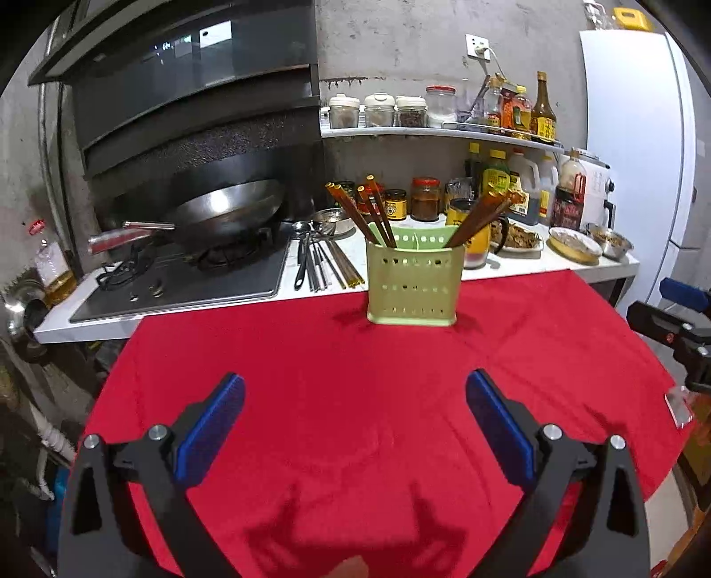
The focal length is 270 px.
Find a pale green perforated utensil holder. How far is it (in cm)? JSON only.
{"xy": [413, 279], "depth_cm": 37.1}
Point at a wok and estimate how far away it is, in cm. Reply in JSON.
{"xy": [211, 219], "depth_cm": 46.6}
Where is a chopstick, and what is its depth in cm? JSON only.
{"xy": [337, 191], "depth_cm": 28.1}
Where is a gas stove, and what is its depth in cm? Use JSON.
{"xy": [166, 278], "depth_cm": 59.3}
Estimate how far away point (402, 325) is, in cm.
41.4
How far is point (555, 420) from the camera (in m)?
0.242
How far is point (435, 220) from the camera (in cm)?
81.0
